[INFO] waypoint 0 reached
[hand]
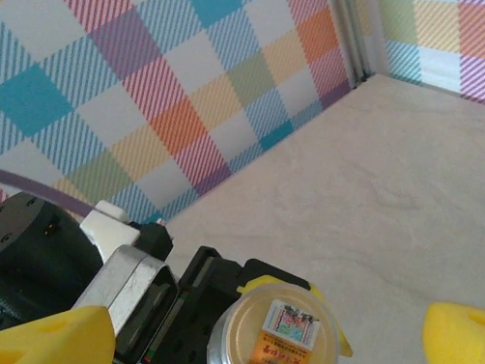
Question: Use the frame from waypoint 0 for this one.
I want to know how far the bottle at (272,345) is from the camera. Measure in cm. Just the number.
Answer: 14.2

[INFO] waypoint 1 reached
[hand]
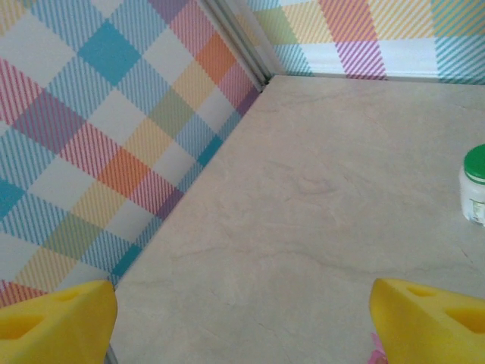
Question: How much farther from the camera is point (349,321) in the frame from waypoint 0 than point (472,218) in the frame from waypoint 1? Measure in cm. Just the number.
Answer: 10.9

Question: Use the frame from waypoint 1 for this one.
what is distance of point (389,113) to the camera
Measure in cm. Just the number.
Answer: 50.2

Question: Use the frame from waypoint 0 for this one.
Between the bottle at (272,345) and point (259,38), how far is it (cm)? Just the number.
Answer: 68.1

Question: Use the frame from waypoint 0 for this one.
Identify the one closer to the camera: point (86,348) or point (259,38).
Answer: point (86,348)

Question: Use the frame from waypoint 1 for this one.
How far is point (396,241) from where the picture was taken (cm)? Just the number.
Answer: 38.9

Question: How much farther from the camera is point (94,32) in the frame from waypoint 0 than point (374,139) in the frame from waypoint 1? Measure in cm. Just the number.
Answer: 11.3

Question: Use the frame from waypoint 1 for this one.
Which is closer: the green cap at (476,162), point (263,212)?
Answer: green cap at (476,162)

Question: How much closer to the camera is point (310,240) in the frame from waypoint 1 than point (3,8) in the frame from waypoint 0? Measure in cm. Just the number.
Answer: 8.4

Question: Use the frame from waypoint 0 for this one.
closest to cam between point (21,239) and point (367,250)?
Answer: point (21,239)

